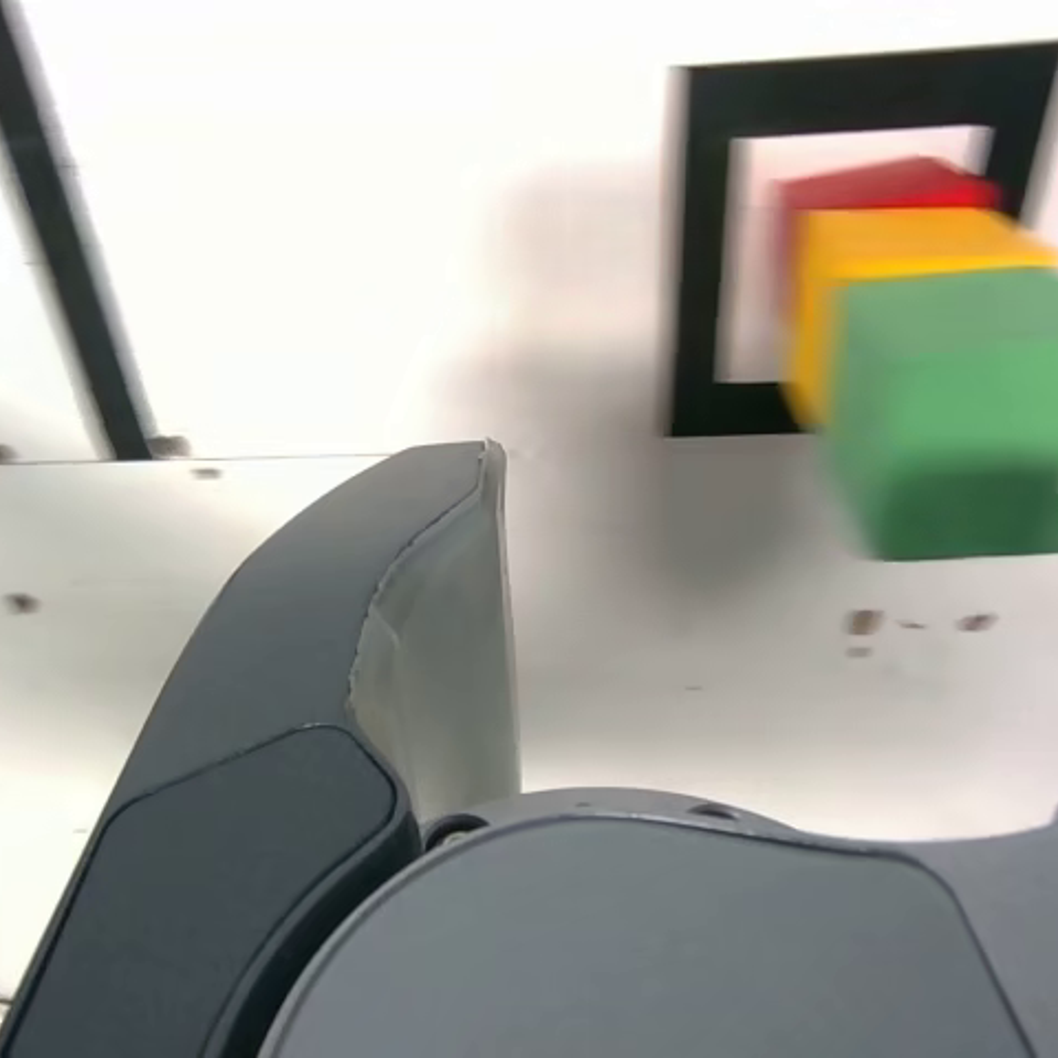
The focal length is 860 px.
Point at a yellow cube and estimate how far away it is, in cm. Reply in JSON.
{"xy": [845, 243], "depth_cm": 18.0}
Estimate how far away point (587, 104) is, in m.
0.228
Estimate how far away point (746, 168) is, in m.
0.233
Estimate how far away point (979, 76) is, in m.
0.217
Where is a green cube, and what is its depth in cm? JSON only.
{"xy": [988, 391], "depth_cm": 13.8}
